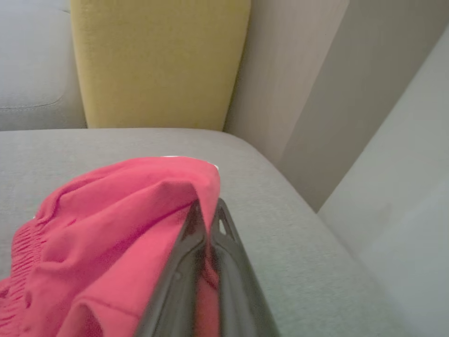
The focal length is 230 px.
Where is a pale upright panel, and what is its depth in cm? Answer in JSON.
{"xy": [397, 140], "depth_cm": 41.5}
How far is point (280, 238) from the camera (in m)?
0.237
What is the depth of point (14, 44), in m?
0.593
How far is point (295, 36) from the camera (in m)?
0.342
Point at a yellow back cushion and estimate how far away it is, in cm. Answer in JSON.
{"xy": [159, 61], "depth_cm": 39.3}
